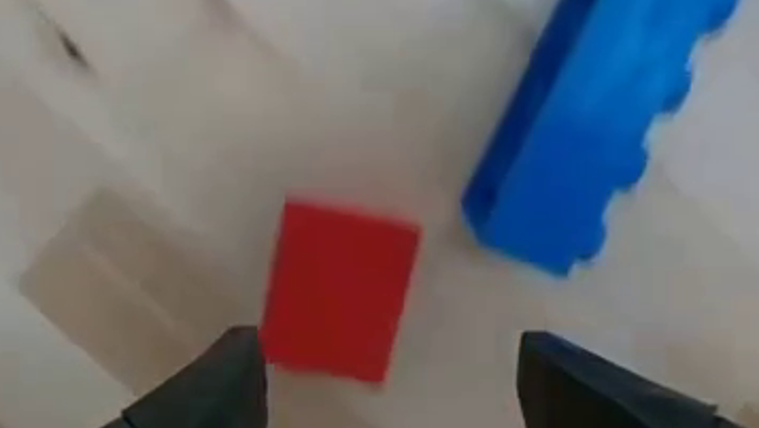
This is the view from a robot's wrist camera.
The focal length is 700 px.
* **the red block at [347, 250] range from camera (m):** 0.150
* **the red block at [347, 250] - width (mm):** 29
